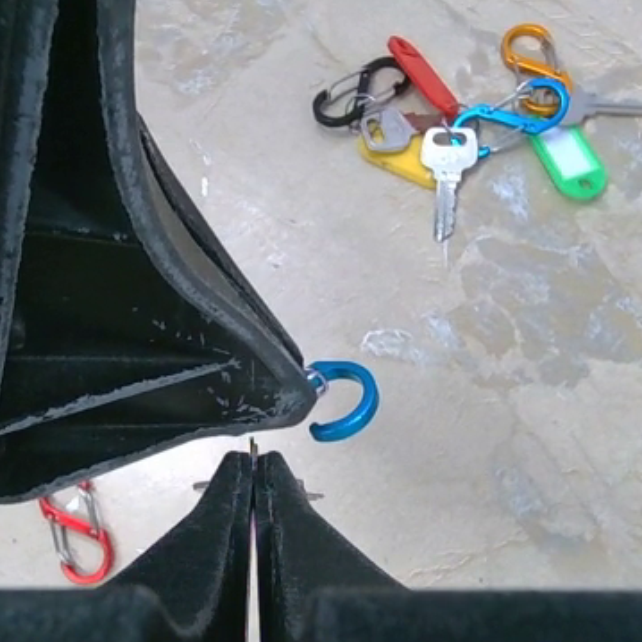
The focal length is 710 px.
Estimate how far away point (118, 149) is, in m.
0.081
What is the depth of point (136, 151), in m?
0.083
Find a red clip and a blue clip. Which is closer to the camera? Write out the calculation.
Red clip: pixel (422, 77), depth ≈ 31.7 cm
Blue clip: pixel (324, 372), depth ≈ 17.4 cm
Depths: 17.4 < 31.7
Answer: blue clip
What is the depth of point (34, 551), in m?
0.297
